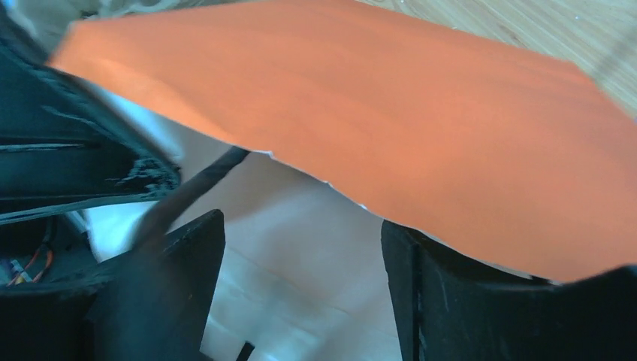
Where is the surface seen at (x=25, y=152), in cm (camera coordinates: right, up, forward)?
(-9.6, 0.9, 10.5)

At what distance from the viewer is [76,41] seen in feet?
0.35

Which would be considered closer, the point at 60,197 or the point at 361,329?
the point at 60,197

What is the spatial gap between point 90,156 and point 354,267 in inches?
9.99

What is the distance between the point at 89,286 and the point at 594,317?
8.3cm

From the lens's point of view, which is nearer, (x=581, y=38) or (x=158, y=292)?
(x=158, y=292)

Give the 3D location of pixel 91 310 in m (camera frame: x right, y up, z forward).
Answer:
(-0.043, -0.025, 0.061)

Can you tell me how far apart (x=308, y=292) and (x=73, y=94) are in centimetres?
26.9

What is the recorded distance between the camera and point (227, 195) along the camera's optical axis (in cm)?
33.7

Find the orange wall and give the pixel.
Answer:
[421,128]

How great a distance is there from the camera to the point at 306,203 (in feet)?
1.08

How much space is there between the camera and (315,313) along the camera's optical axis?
12.58 inches

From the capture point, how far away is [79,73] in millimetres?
103

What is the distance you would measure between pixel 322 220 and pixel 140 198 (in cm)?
21.2

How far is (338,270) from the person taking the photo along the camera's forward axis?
320mm

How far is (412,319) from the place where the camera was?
0.10 m

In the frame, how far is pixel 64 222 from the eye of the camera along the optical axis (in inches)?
14.32
